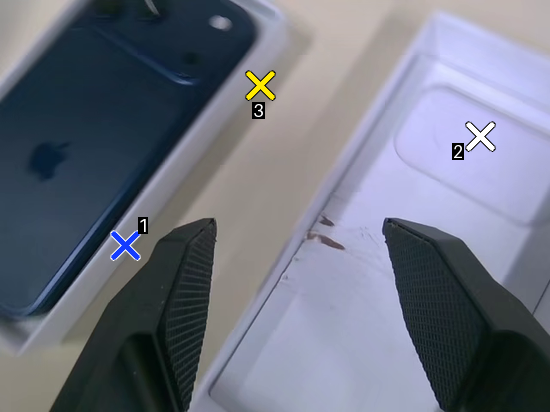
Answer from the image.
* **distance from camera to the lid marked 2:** 15 cm
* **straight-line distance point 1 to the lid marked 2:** 16 cm
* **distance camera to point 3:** 16 cm
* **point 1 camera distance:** 15 cm
